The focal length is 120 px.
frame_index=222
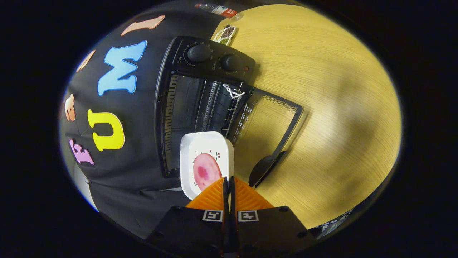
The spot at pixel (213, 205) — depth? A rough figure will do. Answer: 77 mm
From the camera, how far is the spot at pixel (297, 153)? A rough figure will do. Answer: 166 mm
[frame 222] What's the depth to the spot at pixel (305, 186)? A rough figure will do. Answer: 147 mm
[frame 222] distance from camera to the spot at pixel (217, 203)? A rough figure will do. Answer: 80 mm
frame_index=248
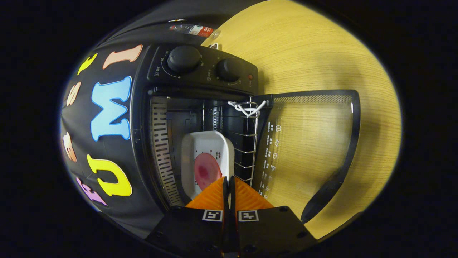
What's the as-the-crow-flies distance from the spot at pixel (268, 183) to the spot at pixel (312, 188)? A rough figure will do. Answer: 76 mm
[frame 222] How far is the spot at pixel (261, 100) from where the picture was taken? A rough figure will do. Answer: 217 mm
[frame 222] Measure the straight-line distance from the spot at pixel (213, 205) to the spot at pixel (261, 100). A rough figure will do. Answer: 213 mm
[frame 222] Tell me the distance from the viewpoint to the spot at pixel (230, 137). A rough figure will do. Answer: 281 mm
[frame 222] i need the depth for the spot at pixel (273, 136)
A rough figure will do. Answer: 202 mm
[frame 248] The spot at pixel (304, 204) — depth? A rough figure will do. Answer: 110 mm
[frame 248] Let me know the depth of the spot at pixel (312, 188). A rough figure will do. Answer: 110 mm
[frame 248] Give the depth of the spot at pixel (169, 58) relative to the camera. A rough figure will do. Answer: 81 mm
